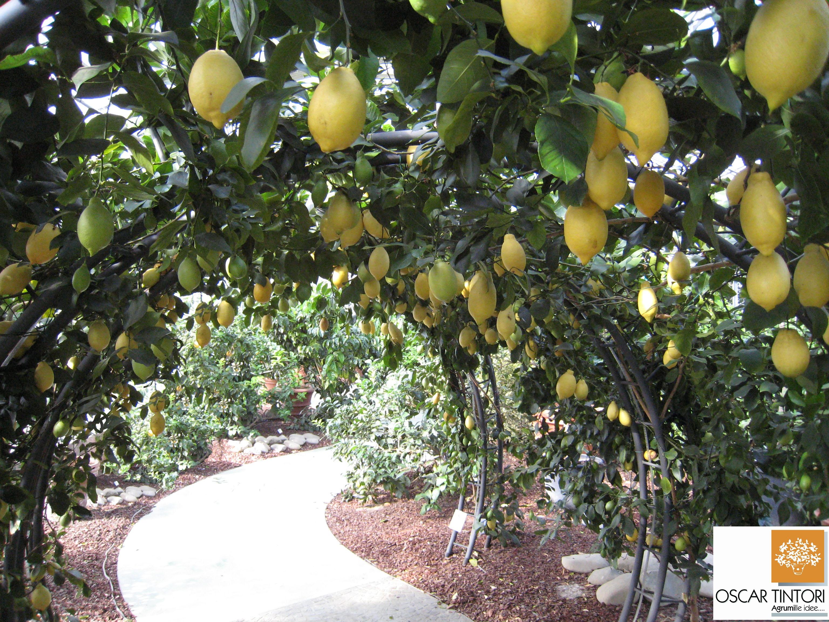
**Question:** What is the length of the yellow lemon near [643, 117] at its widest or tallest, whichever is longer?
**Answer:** about 0.098 metres

